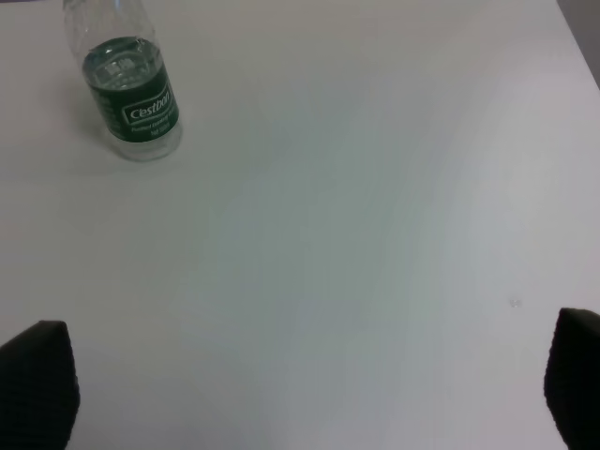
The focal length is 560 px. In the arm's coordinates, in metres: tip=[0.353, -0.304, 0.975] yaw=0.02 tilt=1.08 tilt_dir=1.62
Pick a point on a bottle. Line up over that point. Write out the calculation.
Bottle: at (127, 89)
Where the gripper would land: below the image
Offset right in the image ≈ -0.132 m
Offset up in the image ≈ 0.281 m
Image right, in the arm's axes = (cos(yaw), sin(yaw)) = (cos(0.02), sin(0.02)) = (1.000, 0.020)
Image up, in the arm's axes = (-sin(yaw), cos(yaw)) = (-0.020, 1.000)
Move = offset right × image right + offset up × image up = -0.132 × (1.000, 0.020) + 0.281 × (-0.020, 1.000) = (-0.138, 0.278) m
New position = tip + move = (0.353, -0.304) + (-0.138, 0.278) = (0.215, -0.026) m
Distance to move = √((-0.138)² + 0.278²) = 0.310 m
Lined up before the move (within 0.02 m)? 0.310 ≥ 0.02, so no
